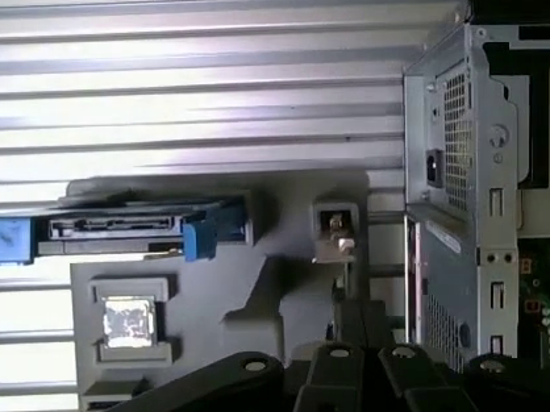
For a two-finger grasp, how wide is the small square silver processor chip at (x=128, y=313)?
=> Roughly 37mm.
